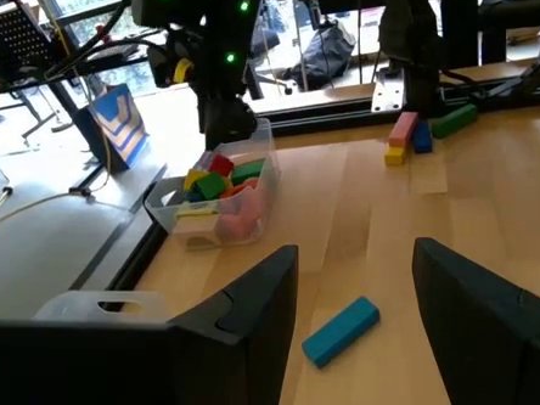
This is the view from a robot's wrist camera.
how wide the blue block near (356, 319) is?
approximately 2.5 centimetres

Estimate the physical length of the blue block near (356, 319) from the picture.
approximately 7.5 centimetres

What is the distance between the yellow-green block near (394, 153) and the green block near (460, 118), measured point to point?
approximately 12.0 centimetres

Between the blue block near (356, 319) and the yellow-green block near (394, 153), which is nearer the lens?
the blue block

